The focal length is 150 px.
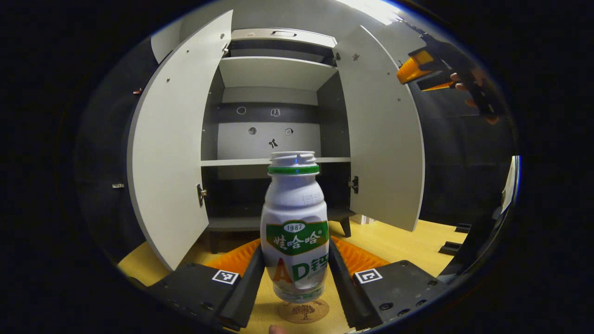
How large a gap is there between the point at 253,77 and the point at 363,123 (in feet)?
1.761

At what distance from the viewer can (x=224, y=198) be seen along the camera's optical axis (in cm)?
60.0

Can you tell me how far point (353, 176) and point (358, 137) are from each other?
0.144 meters

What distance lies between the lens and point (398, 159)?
0.930ft

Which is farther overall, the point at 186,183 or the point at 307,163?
the point at 186,183

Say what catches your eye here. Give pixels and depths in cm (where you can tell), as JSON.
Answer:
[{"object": "white bottle", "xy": [294, 223], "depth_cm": 9.5}, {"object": "yellow wooden table", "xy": [408, 241], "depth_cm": 37.6}, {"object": "round coaster", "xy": [304, 310]}]

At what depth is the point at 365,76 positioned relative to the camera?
0.327 metres

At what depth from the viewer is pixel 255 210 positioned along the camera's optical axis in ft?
1.713

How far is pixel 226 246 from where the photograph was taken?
0.434 metres

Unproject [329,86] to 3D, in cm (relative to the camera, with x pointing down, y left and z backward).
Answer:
(-43.4, -15.5, -57.5)

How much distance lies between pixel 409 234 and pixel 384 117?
20.91 inches

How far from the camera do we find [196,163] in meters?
0.334

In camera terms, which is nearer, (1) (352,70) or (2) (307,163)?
(2) (307,163)

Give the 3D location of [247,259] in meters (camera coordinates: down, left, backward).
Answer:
(0.087, 0.041, -0.100)

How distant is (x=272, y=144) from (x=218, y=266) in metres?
0.629

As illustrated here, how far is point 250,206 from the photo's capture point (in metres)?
0.566

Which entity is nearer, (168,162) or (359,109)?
(168,162)

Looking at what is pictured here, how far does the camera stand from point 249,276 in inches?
2.96
